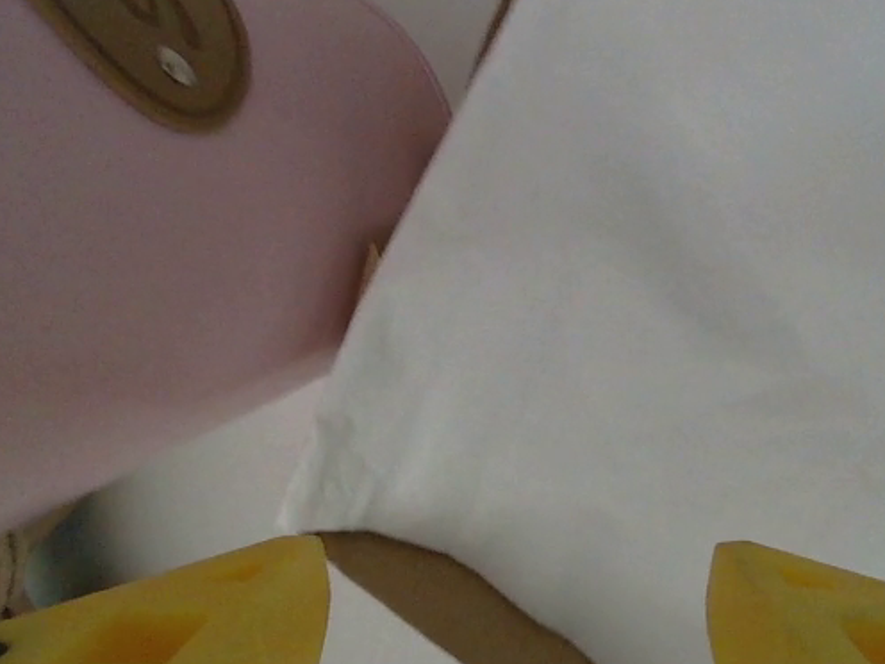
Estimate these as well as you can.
The pink cup has a depth from the camera of 9 cm.
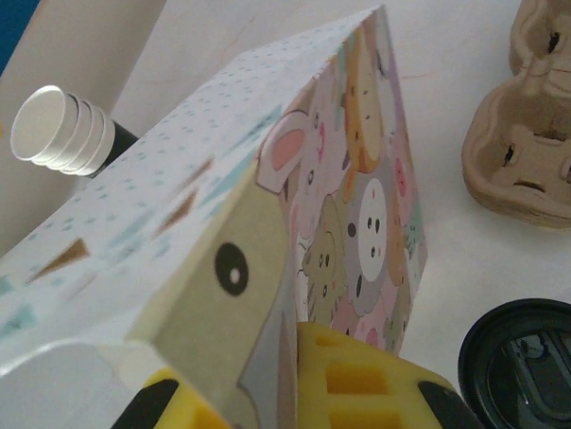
The brown pulp cup carrier at (530, 143) has a depth from the camera of 30 cm.
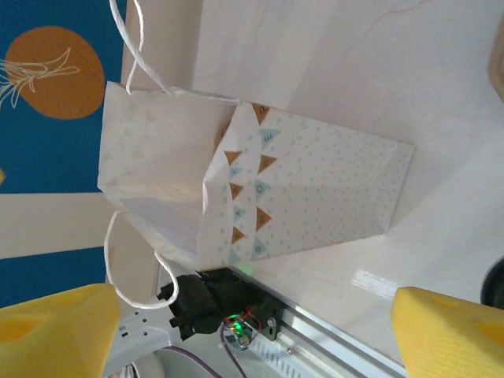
The bag at (289, 183) has a depth from the camera of 23 cm.
